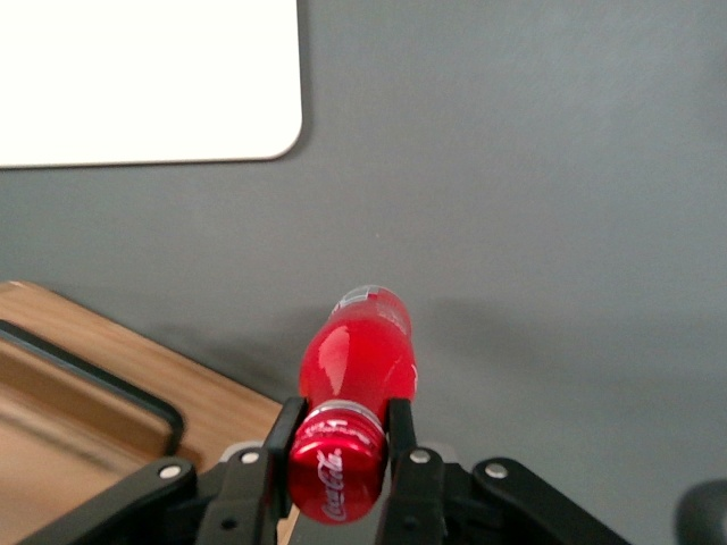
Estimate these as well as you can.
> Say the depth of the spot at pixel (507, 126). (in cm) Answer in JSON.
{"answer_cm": 38.3}
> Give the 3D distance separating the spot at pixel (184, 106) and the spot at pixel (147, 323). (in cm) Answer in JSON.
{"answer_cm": 21.4}
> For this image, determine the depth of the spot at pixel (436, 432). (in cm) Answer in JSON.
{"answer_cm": 44.4}
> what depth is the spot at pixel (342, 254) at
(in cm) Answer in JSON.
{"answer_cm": 41.3}
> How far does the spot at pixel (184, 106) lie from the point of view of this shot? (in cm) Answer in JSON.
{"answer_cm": 38.8}
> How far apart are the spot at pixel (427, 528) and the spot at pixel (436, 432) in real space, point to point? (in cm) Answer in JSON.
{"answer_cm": 39.1}
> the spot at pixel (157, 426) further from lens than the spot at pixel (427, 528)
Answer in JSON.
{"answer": true}
